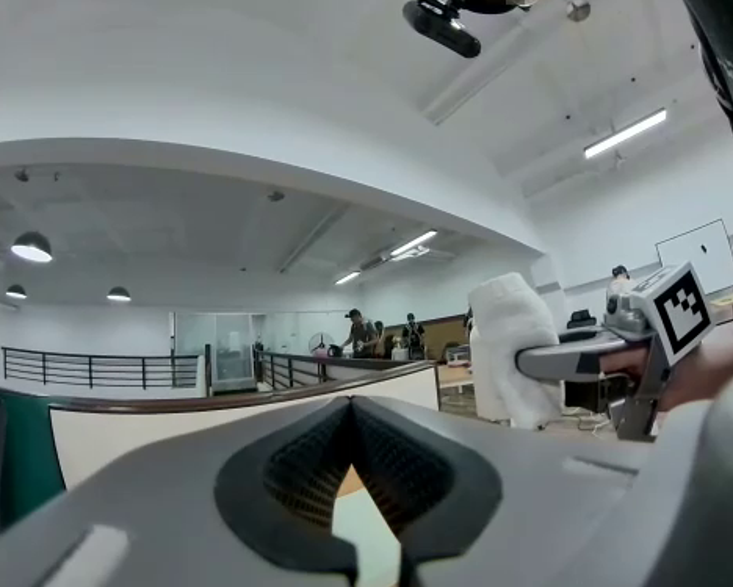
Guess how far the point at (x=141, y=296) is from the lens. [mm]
About 4525 millimeters.
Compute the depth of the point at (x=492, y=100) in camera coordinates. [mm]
Somewhere near 2203 millimeters.
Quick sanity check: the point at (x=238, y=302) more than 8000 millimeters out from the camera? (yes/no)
no
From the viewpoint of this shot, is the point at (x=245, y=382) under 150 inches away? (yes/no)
no
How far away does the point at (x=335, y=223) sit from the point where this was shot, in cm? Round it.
Roughly 468 centimeters from the viewpoint.
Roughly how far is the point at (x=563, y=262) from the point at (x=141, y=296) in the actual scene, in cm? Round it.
926 centimeters
